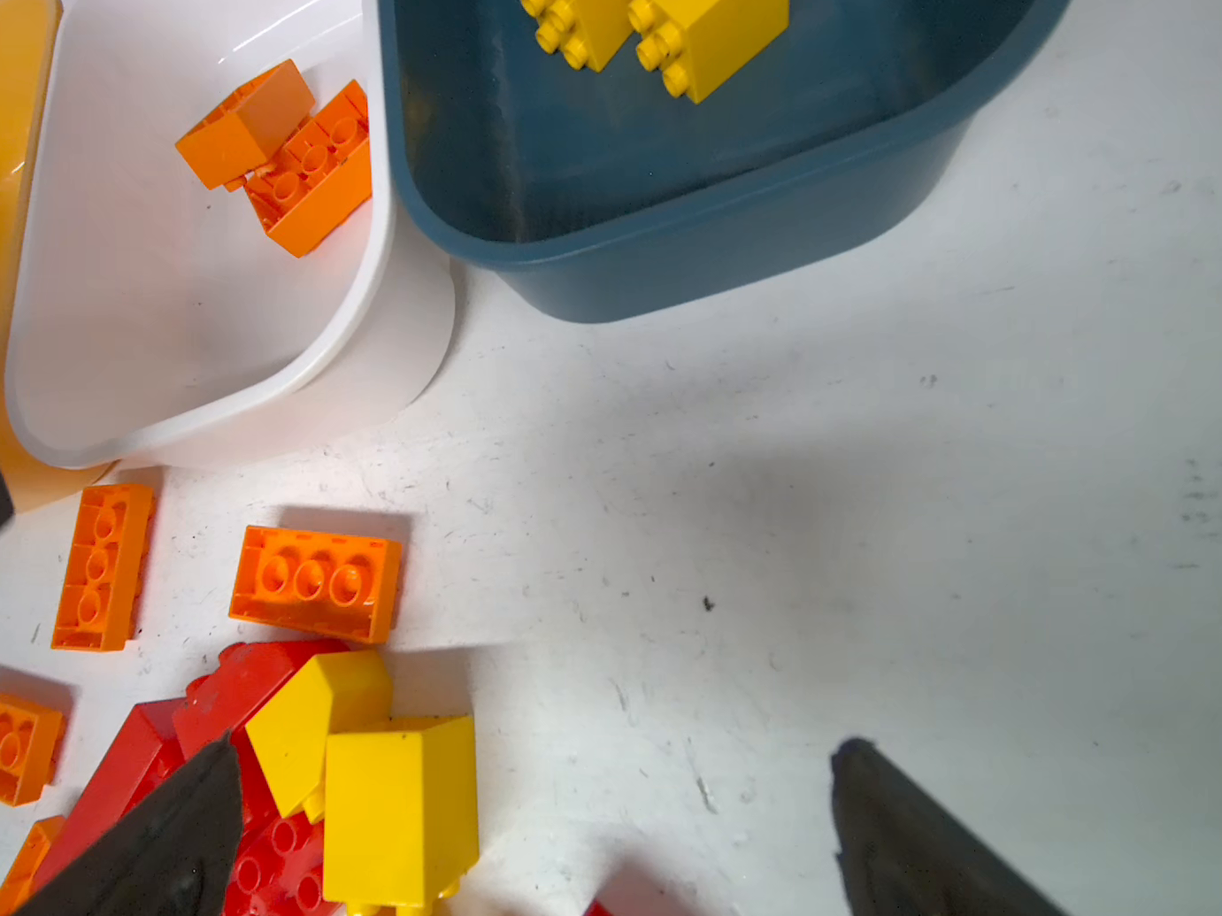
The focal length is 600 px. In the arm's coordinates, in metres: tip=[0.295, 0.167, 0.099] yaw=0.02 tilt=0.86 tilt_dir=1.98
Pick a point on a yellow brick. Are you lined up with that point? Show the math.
Yellow brick: pixel (708, 8)
Spot straight below the gripper: (654, 706)
Gap right in the image ≈ 0.037 m
Gap up in the image ≈ 0.189 m
Image right, in the arm's axes = (cos(yaw), sin(yaw)) = (cos(0.02), sin(0.02)) = (1.000, 0.020)
Image up, in the arm's axes = (-sin(yaw), cos(yaw)) = (-0.020, 1.000)
Move = gap right × image right + gap up × image up = 0.037 × (1.000, 0.020) + 0.189 × (-0.020, 1.000) = (0.033, 0.190) m
Goal = tip + move = (0.295, 0.167) + (0.033, 0.190) = (0.328, 0.357) m
Distance to move = √(0.033² + 0.190²) = 0.193 m
Lined up (within 0.02 m)? 0.193 ≥ 0.02, so no
